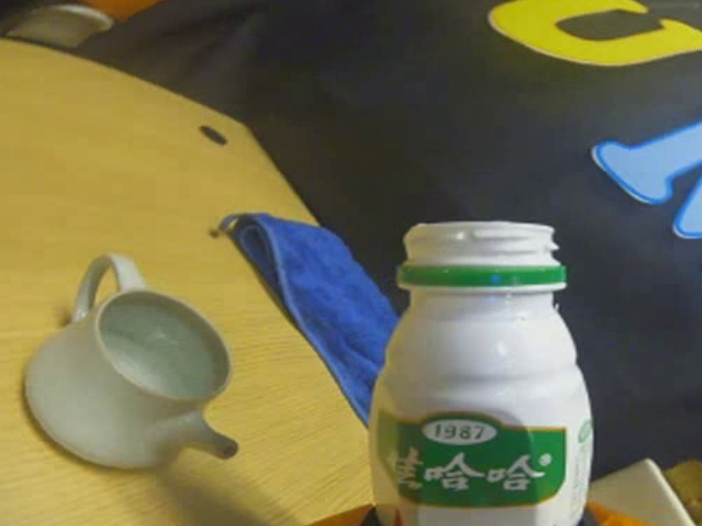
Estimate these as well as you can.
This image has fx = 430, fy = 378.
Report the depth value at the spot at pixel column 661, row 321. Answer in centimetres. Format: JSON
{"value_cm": 40}
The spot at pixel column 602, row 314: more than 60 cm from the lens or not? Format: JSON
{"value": false}
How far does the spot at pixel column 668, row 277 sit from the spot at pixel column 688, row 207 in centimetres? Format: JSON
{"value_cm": 11}
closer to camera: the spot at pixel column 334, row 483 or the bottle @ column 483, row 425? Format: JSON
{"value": "bottle @ column 483, row 425"}
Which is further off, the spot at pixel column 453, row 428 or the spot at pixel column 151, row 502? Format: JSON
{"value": "spot at pixel column 151, row 502"}
